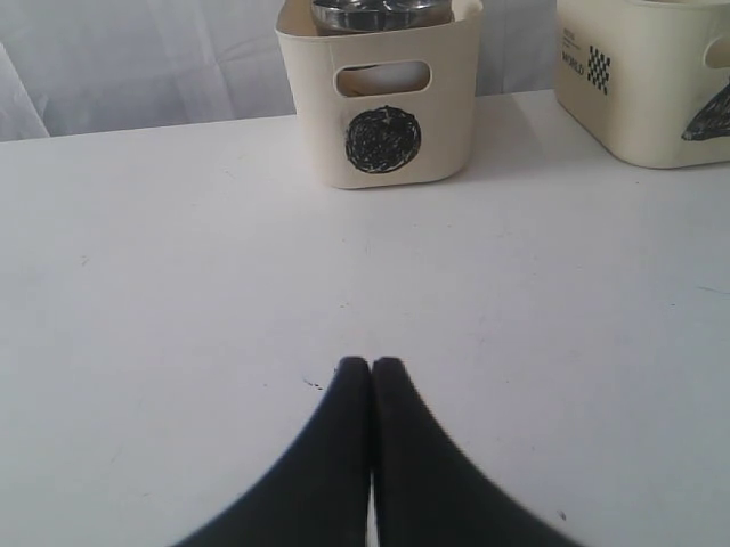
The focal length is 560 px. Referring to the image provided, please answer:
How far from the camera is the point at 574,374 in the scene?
322 millimetres

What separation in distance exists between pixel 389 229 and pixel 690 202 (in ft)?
0.806

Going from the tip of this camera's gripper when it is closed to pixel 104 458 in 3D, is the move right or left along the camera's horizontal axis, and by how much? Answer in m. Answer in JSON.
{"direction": "left", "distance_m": 0.140}

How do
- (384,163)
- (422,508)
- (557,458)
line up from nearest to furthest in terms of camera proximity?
(422,508)
(557,458)
(384,163)

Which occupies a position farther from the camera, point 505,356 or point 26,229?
point 26,229

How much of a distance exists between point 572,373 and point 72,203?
0.491m

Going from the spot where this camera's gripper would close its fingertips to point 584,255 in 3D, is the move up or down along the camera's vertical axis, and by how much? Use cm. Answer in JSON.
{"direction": "up", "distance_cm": 2.6}

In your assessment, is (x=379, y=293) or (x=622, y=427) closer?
(x=622, y=427)

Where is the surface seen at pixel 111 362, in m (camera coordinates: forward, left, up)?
(0.367, 0.163, -0.074)

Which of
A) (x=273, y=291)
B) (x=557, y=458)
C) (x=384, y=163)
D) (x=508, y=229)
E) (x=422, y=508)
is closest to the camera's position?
(x=422, y=508)

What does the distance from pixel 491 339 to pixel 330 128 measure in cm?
23.5

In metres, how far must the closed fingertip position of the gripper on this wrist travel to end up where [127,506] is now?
0.219

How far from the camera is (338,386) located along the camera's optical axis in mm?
102

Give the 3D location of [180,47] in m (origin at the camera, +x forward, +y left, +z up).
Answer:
(0.731, 0.236, 0.260)

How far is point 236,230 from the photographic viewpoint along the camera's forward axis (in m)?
0.491

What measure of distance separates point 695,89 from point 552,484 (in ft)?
1.125

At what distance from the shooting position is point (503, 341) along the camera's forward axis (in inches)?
13.73

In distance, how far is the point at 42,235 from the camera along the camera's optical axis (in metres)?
0.517

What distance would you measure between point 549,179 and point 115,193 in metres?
0.426

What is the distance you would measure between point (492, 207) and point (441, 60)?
0.424 feet

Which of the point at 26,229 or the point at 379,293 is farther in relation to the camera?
the point at 26,229

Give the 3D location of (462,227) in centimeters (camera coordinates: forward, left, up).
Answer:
(46.2, -8.2, 1.7)

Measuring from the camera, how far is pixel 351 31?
46.2 cm

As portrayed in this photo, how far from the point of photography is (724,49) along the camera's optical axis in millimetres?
428

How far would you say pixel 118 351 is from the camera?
1.228 feet

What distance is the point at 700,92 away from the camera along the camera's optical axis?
0.448 metres

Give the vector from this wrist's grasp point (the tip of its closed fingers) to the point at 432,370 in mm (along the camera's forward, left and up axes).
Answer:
(214, -40, -41)
